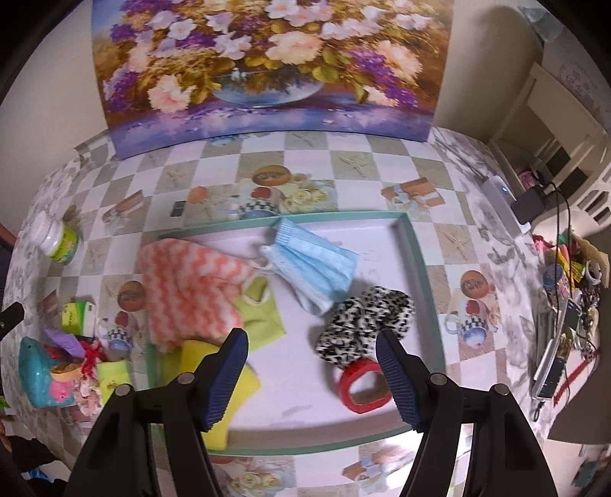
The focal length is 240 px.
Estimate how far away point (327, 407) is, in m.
0.202
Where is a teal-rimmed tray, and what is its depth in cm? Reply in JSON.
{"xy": [336, 216], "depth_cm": 25.0}
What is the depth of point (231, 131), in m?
0.321
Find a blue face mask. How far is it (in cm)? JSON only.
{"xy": [313, 267], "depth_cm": 23.0}
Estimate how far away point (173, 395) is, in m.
0.061
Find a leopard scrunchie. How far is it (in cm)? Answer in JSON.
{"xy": [366, 321], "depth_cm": 20.3}
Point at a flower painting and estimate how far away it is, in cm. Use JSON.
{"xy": [267, 69], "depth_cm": 24.4}
